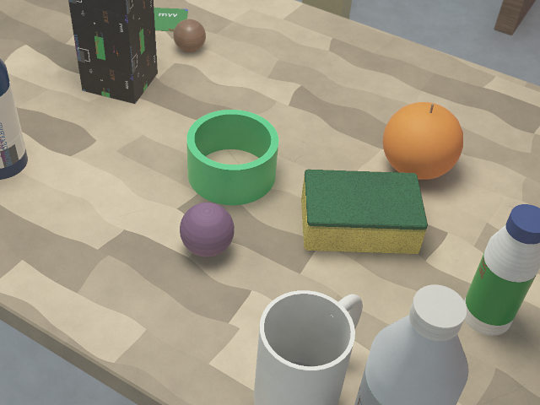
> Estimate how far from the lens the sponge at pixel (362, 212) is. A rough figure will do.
0.67 m
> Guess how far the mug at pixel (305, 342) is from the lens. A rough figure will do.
0.58 m
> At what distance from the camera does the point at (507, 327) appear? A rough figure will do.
0.64 m
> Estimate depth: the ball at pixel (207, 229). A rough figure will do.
0.64 m
